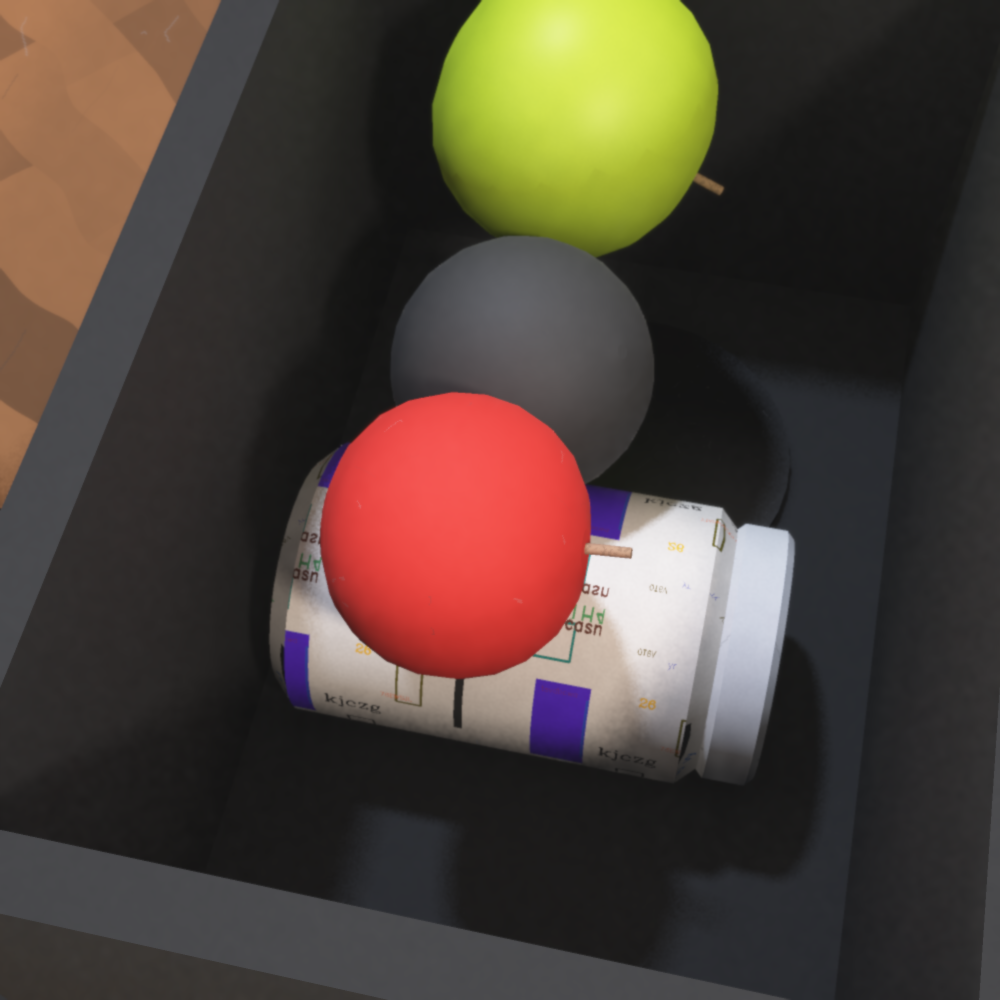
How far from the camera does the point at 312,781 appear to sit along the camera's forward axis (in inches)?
17.42

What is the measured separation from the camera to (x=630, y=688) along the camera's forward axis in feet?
1.267

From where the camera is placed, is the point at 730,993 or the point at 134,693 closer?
the point at 730,993

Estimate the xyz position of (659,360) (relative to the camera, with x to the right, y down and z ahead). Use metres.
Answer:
(0.052, -0.045, 0.507)

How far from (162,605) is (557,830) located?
5.47 inches

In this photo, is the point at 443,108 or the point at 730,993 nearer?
the point at 730,993

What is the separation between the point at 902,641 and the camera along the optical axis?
401 millimetres

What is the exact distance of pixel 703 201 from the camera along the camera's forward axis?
0.498m

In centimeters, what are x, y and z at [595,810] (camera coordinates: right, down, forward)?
(2.7, 8.7, 43.6)

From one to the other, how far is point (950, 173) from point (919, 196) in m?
0.014

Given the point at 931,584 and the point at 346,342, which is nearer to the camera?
the point at 931,584

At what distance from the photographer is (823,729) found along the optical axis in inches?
17.58

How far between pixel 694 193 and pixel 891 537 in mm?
126

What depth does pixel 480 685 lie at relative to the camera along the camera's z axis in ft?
1.292

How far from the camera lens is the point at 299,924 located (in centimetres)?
25.5

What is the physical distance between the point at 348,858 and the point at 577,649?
9.8 centimetres

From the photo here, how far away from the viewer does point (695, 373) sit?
1.653 ft

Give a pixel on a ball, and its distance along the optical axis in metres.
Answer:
(532, 342), 0.361 metres
